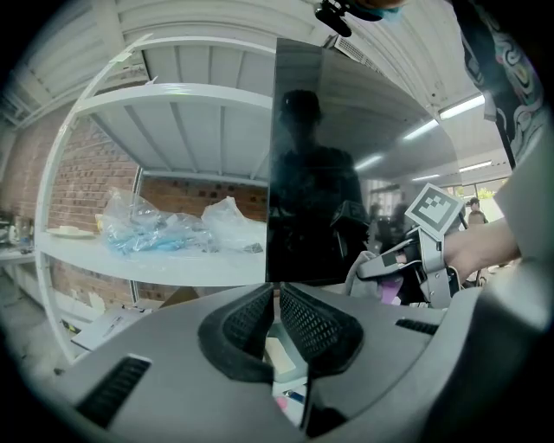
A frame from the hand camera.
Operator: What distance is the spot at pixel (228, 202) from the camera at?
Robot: Its depth is about 0.370m.
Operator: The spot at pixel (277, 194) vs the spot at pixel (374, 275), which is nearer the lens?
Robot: I'd say the spot at pixel (374, 275).
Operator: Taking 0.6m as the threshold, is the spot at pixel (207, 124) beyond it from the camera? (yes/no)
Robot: no
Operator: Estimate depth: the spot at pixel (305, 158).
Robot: 0.221m, roughly.
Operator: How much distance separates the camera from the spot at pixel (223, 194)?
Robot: 0.886m, roughly.
